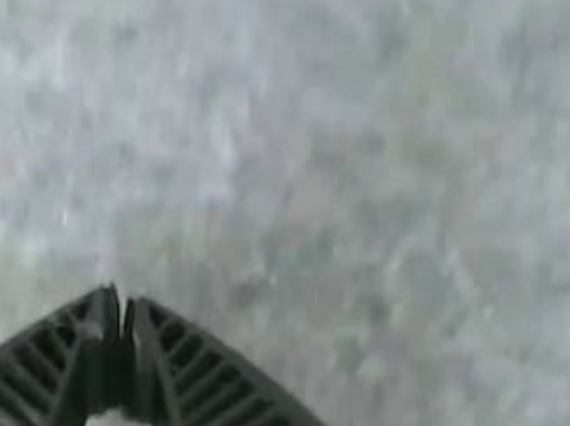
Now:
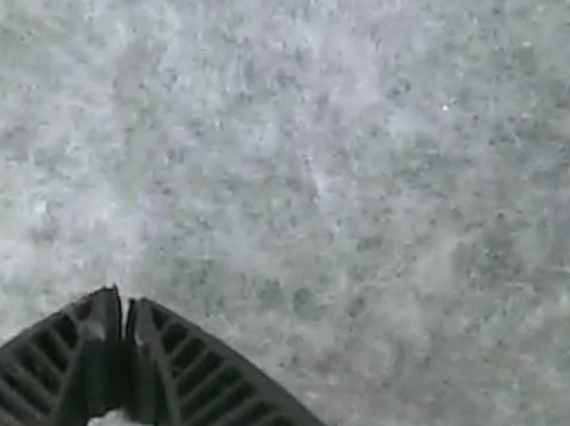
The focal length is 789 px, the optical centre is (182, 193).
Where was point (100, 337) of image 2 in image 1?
on the gripper
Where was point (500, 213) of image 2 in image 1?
hidden
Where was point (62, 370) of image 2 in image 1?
on the gripper
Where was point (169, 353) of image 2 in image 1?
on the gripper
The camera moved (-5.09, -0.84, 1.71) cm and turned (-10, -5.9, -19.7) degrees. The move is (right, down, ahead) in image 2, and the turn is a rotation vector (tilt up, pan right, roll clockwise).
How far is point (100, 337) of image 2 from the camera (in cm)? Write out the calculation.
Match in image 1: it moves with the camera, so can't triangulate
Depth by eye ~ 11.5 cm
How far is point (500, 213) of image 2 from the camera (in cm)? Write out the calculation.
Match in image 1: hidden, so can't triangulate
Depth by eye ~ 13.9 cm
